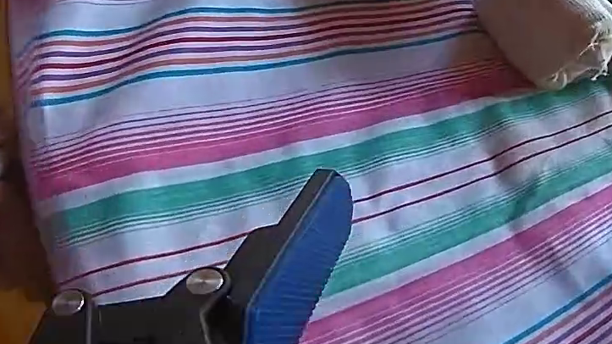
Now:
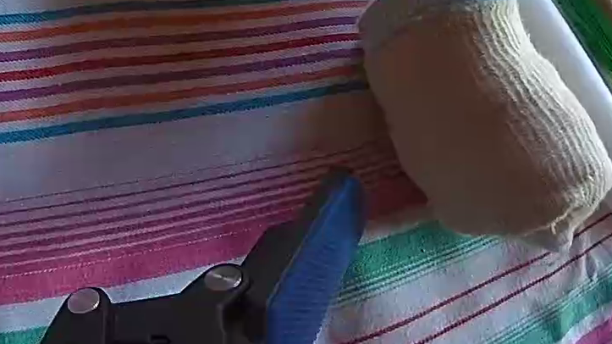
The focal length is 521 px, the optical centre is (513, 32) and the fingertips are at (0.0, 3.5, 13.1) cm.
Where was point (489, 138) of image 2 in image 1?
[547, 9]
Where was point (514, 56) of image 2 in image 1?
out of view
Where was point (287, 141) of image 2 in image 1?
[445, 58]
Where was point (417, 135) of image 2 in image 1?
[511, 33]
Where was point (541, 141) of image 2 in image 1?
[573, 4]
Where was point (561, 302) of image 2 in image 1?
out of view
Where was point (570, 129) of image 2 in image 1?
[586, 0]
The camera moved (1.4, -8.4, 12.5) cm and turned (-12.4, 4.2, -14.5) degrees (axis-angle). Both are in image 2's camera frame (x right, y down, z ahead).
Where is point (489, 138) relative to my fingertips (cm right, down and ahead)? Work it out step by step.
In image 1: (547, 9)
Lens distortion: small
With the camera's turn undone = (547, 9) rotated by (12.4, -4.2, 14.5) degrees = (529, -101)
Shift in y = -101 − 138 = -239 px
Pixels from centre = -101 − 32 = -133 px
Depth = (focal length × move down − pixels from centre × move ahead) ÷ shift = (521 × (-8.4) − (-133) × 12.5) ÷ (-239) = (-4376.4 − (-1662.5)) ÷ (-239) = -2713.9 ÷ (-239) = 11.4 cm
Right of the camera = (x − centre x) × depth ÷ focal length = (489 − 513) × 11.4 ÷ 521 = -0.5 cm
Down from the camera = (y − centre y) × depth ÷ focal length = (138 − 32) × 11.4 ÷ 521 = 2.3 cm
Offset = (right, down, depth) − fingertips = (-0.5, 2.3, 11.4) − (0.0, 3.5, 13.1) = (-0.5, -1.2, -1.7) cm
Between the fingers? maybe
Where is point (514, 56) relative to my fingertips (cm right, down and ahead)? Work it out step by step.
In image 1: out of view, so can't triangulate
Estimated depth ≈ 12.1 cm
Right of the camera = (x − centre x) × depth ÷ focal length = (514 − 513) × 12.1 ÷ 521 = 0.0 cm
Down from the camera = (y − centre y) × depth ÷ focal length = (56 − 32) × 12.1 ÷ 521 = 0.6 cm
Offset = (right, down, depth) − fingertips = (0.0, 0.6, 12.1) − (0.0, 3.5, 13.1) = (0.0, -2.9, -1.0) cm
Between the fingers? no
